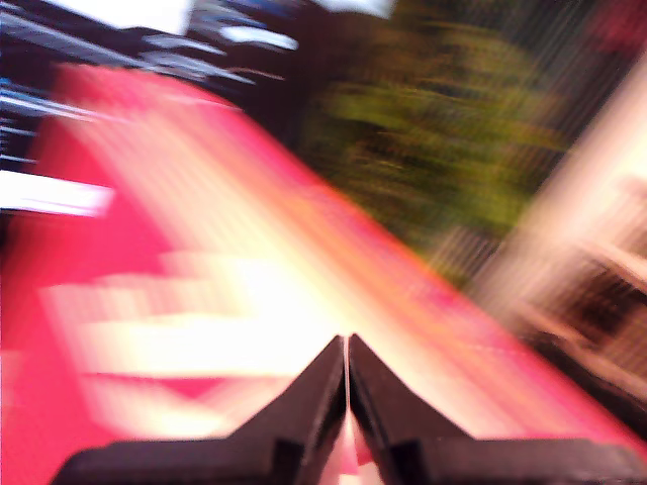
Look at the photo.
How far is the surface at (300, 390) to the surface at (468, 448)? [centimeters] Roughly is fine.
5cm
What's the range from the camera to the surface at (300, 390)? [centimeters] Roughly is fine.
10cm
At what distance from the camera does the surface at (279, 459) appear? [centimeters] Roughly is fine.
6cm
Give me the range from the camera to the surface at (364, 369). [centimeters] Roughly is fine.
11cm
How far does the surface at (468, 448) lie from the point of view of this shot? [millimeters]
56mm
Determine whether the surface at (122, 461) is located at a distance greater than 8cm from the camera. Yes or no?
no
